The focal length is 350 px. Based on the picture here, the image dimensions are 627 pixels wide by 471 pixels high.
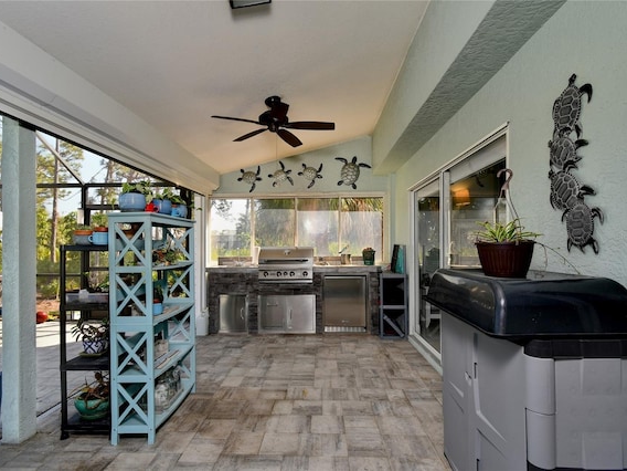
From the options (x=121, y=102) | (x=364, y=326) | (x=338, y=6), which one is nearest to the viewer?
(x=338, y=6)

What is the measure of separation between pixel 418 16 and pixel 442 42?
465 mm

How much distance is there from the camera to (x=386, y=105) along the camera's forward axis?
4.01 metres

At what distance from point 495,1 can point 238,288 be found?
14.2 feet

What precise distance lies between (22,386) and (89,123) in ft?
5.85

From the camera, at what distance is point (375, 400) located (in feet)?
9.23

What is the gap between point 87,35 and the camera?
1883mm

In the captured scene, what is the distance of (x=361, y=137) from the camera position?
5.44 metres

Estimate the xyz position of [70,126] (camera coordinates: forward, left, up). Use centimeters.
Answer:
(225, 161, 72)

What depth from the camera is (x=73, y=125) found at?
227 cm

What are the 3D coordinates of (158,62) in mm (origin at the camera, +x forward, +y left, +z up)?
(2284, 1036, 1152)

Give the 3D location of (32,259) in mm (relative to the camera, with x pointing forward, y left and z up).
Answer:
(2260, 1878, -158)

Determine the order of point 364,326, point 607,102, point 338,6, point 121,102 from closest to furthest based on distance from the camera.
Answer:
point 607,102
point 338,6
point 121,102
point 364,326

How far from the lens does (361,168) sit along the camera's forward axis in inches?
215

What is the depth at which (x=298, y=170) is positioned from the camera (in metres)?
5.52

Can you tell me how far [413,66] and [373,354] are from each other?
2986 mm

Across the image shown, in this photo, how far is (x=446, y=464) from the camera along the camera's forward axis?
1990 millimetres

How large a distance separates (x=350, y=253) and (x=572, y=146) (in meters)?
4.06

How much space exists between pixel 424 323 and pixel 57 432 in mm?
3613

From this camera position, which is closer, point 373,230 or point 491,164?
point 491,164

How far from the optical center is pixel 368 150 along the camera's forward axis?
17.9 feet

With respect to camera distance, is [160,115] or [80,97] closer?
[80,97]

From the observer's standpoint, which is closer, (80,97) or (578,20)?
(578,20)
